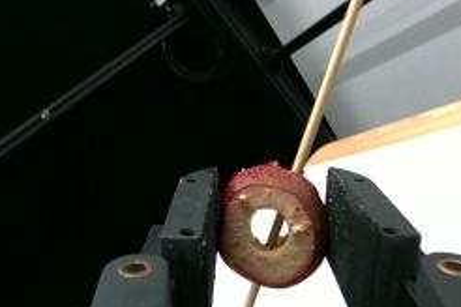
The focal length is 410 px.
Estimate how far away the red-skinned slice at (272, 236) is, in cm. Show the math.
Actual span ≈ 3.3 cm
Edge pixels: (270, 287), (276, 163)
Span in the image = √((276 - 270)² + (287 - 163)²) = 124 px
Distance = focal length × actual span / span in the image = 410 × 3.3 / 124 = 10.9 cm
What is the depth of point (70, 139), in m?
1.242
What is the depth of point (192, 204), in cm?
8.9
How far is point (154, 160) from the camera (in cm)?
139.6
